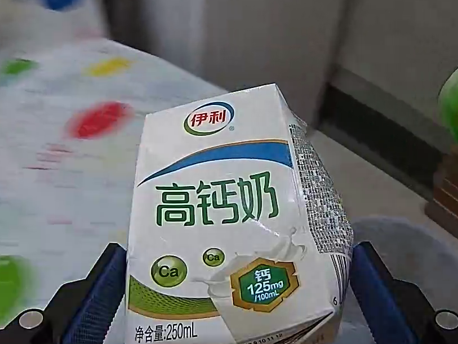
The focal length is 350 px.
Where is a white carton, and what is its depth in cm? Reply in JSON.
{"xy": [241, 236], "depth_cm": 10.8}
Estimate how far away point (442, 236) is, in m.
0.801
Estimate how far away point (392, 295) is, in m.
0.082
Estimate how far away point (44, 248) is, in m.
0.165
